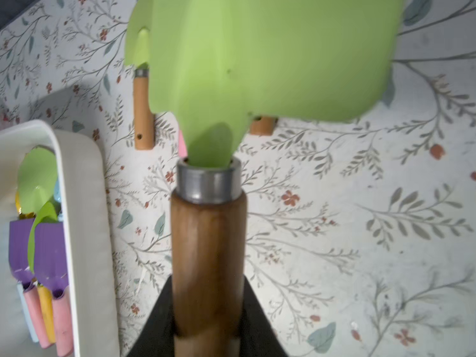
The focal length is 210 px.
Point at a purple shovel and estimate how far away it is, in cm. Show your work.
Pixel: (18, 226)
Edges: (18, 220), (33, 328)
Size in pixels = sqrt((33 - 18)^2 + (328 - 220)^2) = 109 px
Real size ≈ 16.4 cm
Distance = focal length * real size / size in pixels = 210 * 16.4 / 109 = 31.6 cm
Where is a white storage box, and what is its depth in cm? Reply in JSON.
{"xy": [1, 151], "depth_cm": 34.6}
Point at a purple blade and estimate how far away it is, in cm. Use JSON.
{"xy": [50, 250], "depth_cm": 30.1}
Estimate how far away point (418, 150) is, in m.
0.160
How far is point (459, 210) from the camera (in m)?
0.152
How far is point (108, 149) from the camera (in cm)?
30.7
